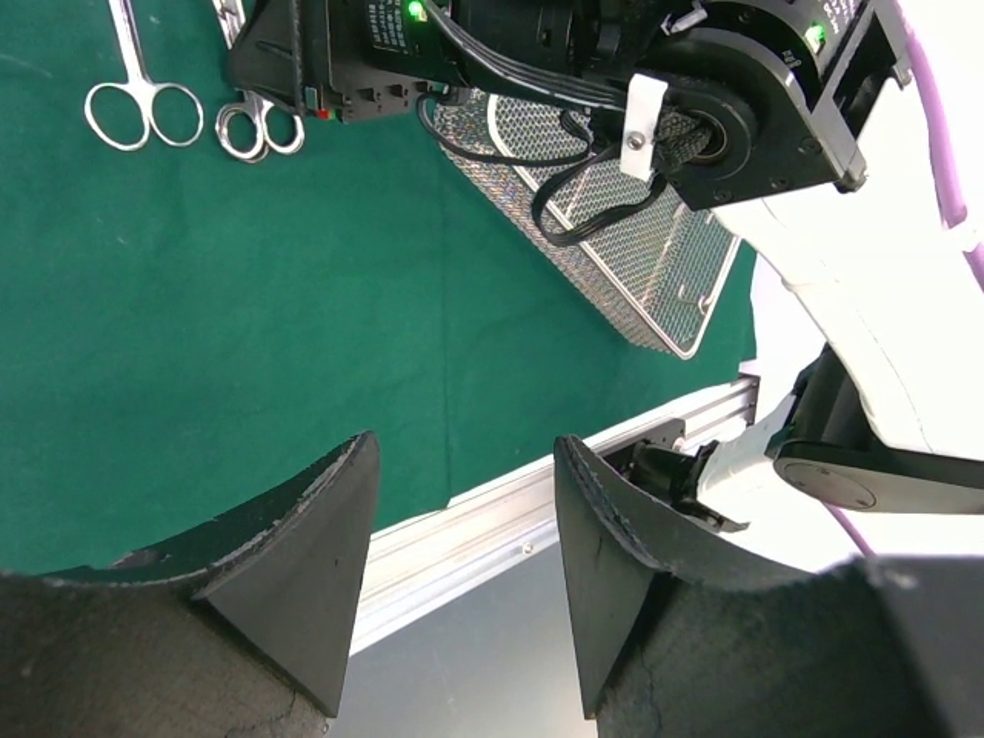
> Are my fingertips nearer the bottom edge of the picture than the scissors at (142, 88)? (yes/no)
yes
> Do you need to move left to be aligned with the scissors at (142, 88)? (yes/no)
yes
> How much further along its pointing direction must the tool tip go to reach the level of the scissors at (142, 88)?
about 21.8 centimetres
